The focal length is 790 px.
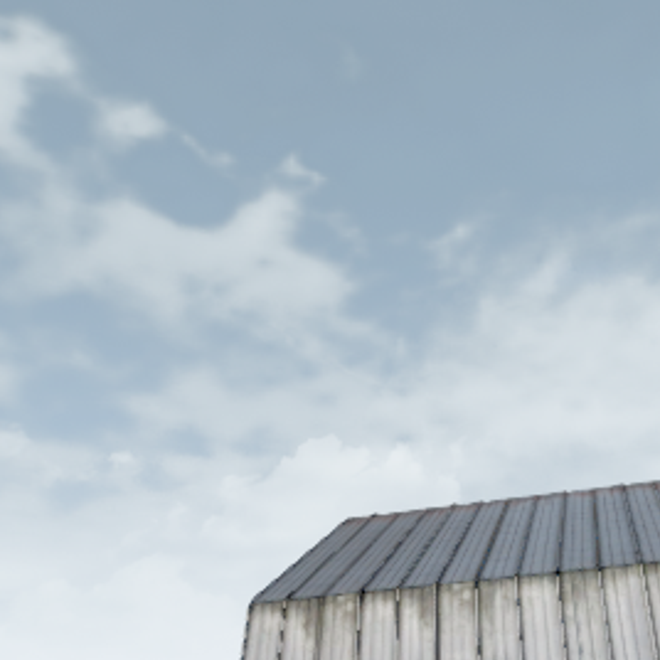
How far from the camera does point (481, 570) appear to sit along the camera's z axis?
28.1 meters

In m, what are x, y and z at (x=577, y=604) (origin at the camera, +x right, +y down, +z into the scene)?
(8.42, 9.46, 25.13)

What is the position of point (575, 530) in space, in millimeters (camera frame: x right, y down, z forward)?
(10185, 8491, 30890)

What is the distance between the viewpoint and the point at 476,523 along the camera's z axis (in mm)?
35406

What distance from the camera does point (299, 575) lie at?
1277 inches

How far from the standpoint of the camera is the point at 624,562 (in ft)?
84.1

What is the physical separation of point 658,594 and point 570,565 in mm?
3271

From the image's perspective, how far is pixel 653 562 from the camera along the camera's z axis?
2505 cm

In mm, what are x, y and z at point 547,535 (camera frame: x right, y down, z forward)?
(9050, 8675, 30941)

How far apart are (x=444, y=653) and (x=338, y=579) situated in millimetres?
6047

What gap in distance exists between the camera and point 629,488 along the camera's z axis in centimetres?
3640

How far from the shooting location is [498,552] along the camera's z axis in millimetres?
29878

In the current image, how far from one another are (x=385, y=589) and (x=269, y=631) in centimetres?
454

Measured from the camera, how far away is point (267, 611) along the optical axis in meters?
29.2

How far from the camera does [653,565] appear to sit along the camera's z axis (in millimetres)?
25002
